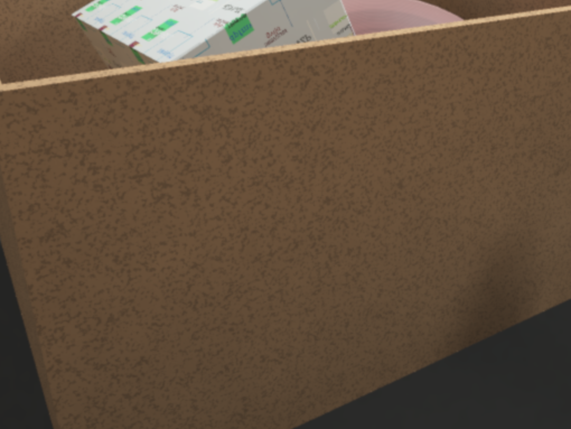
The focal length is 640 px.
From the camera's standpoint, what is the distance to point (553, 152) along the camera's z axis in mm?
363

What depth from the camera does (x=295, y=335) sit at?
0.33 metres

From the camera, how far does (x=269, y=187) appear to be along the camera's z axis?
0.28 meters

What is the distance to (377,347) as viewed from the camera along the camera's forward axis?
37.1 centimetres

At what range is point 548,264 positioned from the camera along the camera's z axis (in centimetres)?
42.2

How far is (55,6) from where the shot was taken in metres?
0.44

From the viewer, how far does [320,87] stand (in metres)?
0.26

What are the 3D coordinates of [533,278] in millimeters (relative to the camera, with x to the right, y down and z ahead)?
(165, 43, 420)

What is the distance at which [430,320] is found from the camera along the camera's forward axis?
0.38 meters

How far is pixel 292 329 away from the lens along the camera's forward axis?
0.33m
